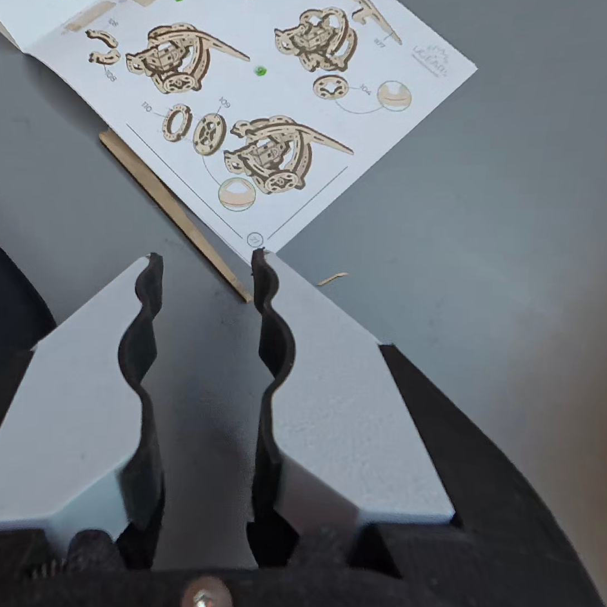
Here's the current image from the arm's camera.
depth to the thin wooden strip located at (x=180, y=214) (centimetres): 16.8
real distance the spot at (x=542, y=121) to the thin wooden strip located at (x=180, y=214) (centimetres): 15.9
the open instruction booklet located at (x=171, y=4) z distance from camera (centimetres): 18.8
the spot at (x=146, y=117)/the spot at (x=542, y=121) closer to camera: spot at (x=146, y=117)
z offset the spot at (x=421, y=154) from the spot at (x=292, y=359) (centimetres): 10.6
